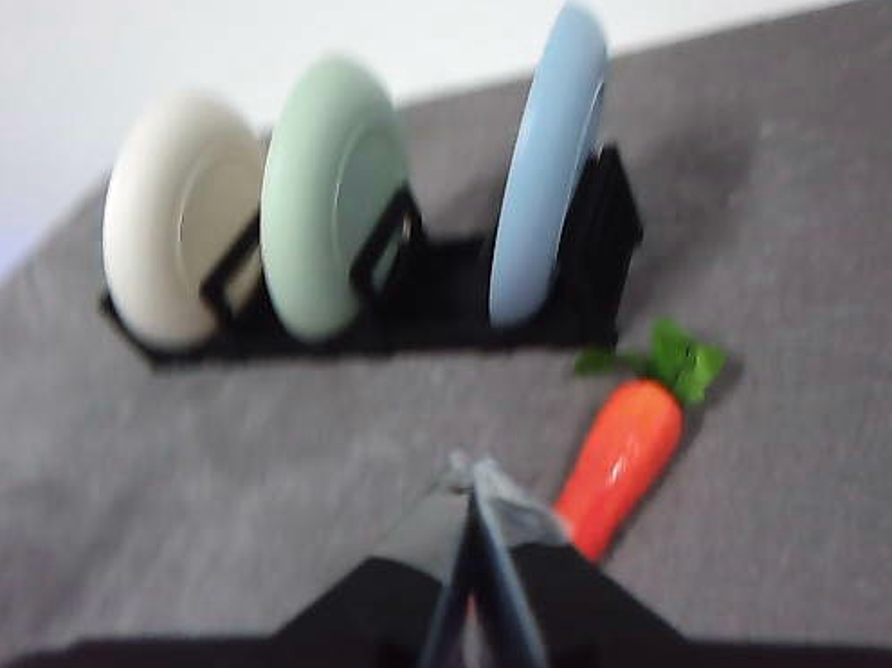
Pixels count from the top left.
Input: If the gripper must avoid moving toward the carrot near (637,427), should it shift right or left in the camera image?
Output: Left
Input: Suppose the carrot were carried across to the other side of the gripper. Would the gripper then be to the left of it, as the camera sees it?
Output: No
